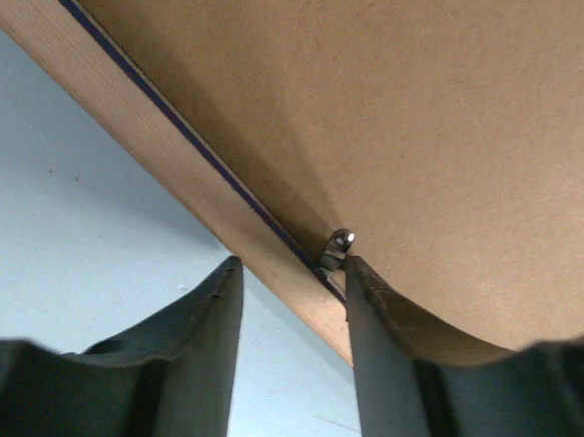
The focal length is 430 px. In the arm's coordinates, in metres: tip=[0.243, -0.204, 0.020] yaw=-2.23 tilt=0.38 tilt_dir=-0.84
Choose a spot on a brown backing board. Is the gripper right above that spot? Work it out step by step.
Brown backing board: pixel (466, 113)
Spot straight below the gripper: (294, 266)
Error right in the image ~ 0.052 m
Error up in the image ~ 0.052 m
Image right, in the arm's axes = (cos(yaw), sin(yaw)) = (cos(-2.23), sin(-2.23)) = (-0.612, -0.790)
Image up, in the arm's axes = (-sin(yaw), cos(yaw)) = (0.790, -0.612)
Move = error right * image right + error up * image up = 0.052 * (-0.612, -0.790) + 0.052 * (0.790, -0.612) = (0.009, -0.073) m
Target = tip + move = (0.243, -0.204) + (0.009, -0.073) = (0.252, -0.277) m
Length of the move = sqrt(0.009**2 + (-0.073)**2) = 0.074 m
Lined up (within 0.02 m)? 0.074 >= 0.02, so no
